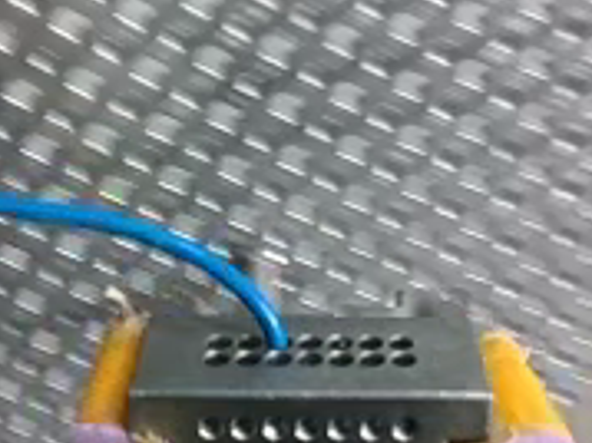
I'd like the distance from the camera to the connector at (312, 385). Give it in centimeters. 11.4 centimeters
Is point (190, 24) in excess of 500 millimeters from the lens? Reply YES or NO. NO
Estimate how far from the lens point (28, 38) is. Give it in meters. 0.299 meters
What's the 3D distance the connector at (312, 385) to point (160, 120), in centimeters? 21.4 centimeters
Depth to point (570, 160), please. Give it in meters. 0.334 meters
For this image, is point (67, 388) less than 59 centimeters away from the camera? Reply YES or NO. YES
